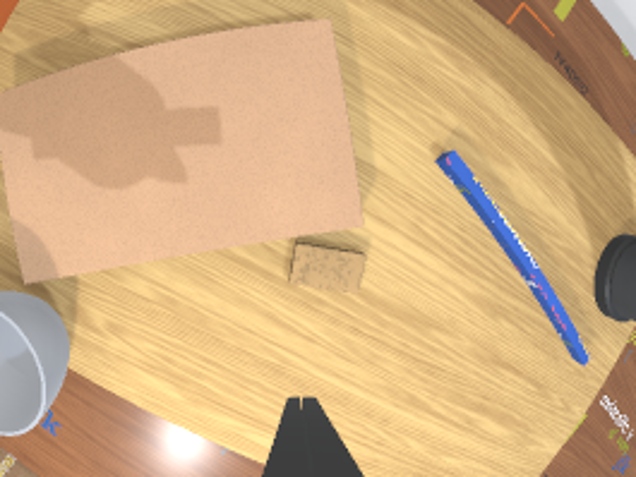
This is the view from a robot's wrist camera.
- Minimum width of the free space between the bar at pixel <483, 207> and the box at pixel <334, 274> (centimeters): 9.1 cm
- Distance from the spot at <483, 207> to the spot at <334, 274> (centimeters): 12.7 cm
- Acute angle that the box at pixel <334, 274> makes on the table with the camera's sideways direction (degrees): 10°
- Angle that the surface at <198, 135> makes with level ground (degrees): 0°
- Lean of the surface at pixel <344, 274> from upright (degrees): 90°
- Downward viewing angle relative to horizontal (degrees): 79°
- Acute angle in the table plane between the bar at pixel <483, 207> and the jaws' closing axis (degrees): 45°
